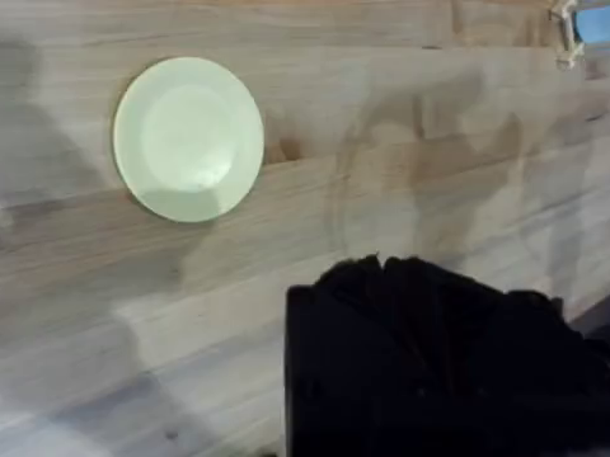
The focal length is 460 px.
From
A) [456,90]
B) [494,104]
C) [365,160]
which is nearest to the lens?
[365,160]

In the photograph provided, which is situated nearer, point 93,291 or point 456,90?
point 93,291

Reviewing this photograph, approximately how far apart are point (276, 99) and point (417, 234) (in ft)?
0.762

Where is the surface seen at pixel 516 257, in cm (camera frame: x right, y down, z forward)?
(29.5, 4.0, 66.7)

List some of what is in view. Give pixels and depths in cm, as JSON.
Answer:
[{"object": "yellow-green plate", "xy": [189, 139], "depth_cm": 32.5}]

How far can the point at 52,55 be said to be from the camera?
26.7 cm

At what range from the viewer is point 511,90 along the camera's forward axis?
22.92 inches

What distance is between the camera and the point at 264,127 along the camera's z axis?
36.8 centimetres

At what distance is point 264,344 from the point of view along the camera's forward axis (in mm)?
406

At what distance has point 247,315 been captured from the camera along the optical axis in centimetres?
38.8

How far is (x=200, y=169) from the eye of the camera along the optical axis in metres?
0.334

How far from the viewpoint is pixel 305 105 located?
391 millimetres

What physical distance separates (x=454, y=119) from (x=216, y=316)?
1.110ft

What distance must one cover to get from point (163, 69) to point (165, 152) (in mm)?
55

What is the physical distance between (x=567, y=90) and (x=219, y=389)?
618 millimetres

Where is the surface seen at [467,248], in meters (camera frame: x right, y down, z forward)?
(0.198, 0.024, 0.583)

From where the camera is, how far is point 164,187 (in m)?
0.320

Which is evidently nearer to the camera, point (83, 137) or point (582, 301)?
point (83, 137)
